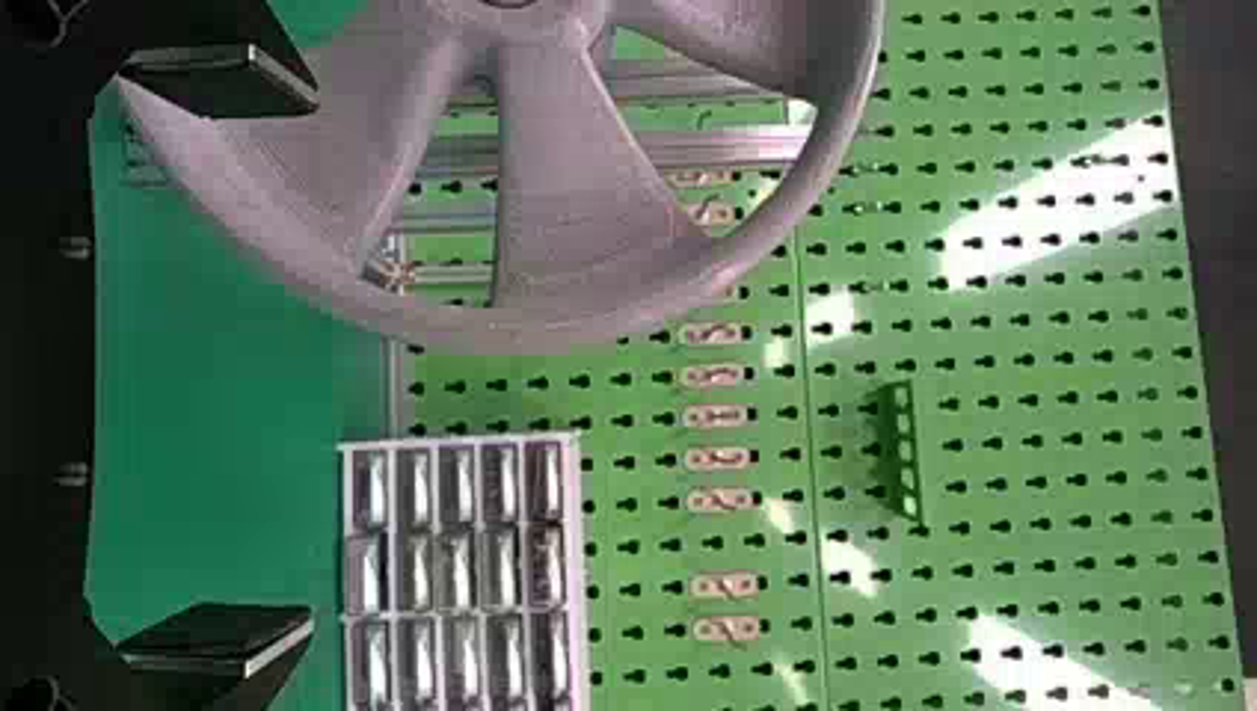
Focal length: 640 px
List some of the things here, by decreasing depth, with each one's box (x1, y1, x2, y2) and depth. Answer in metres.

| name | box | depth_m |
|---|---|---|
| green perforated panel | [800, 3, 1242, 708] | 0.793 |
| green slotted bracket | [92, 0, 1242, 711] | 0.775 |
| green perforated panel | [412, 252, 824, 708] | 0.754 |
| gray spoked wheel | [122, 0, 883, 353] | 0.250 |

